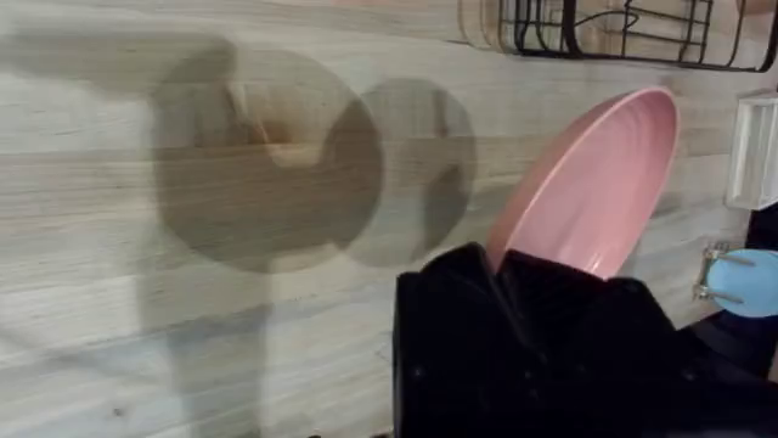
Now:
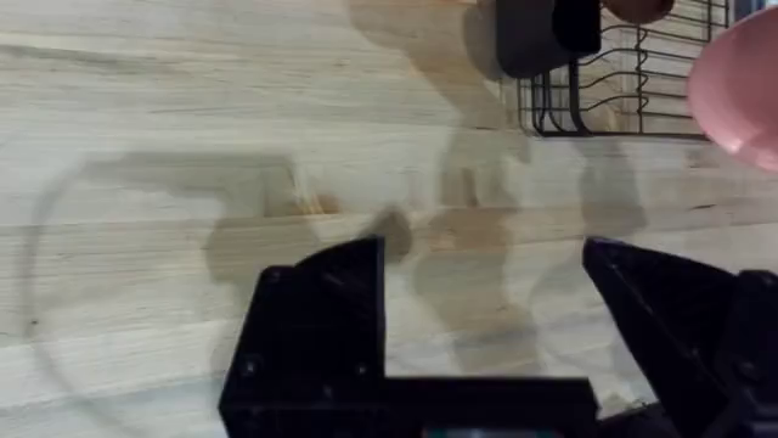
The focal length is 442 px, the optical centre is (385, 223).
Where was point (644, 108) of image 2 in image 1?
[631, 27]
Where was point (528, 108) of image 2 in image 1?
[510, 21]
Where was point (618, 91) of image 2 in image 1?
[606, 6]
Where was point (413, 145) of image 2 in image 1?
[380, 60]
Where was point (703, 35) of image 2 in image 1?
out of view
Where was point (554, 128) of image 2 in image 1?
[539, 46]
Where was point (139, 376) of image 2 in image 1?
[53, 338]
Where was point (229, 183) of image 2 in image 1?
[148, 103]
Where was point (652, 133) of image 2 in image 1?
[634, 56]
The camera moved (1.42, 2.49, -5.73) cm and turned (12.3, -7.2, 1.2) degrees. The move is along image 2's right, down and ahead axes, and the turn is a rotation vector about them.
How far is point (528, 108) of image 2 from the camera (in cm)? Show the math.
Match in image 1: (510, 21)
Lens distortion: small
With the camera's turn undone = (510, 21) rotated by (-12.3, 7.2, -1.2) degrees = (558, 118)
Shift in x = 558 - 528 = 30 px
Pixels from centre = 558 - 385 = 173 px
Depth = (focal length · move right - pixels from centre · move ahead) / shift = (442 · 1.42 - 173 · (-5.73)) / 30 = (627.64 - (-991.29)) / 30 = 1618.93 / 30 = 54.0 cm
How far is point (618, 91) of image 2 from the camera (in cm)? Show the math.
Match in image 1: (606, 6)
Lens distortion: small
With the camera's turn undone = (606, 6) rotated by (-12.3, 7.2, -1.2) degrees = (655, 98)
Shift in x = 655 - 618 = 37 px
Pixels from centre = 655 - 385 = 270 px
Depth = (focal length · move right - pixels from centre · move ahead) / shift = (442 · 1.42 - 270 · (-5.73)) / 37 = (627.64 - (-1547.1)) / 37 = 2174.74 / 37 = 58.8 cm
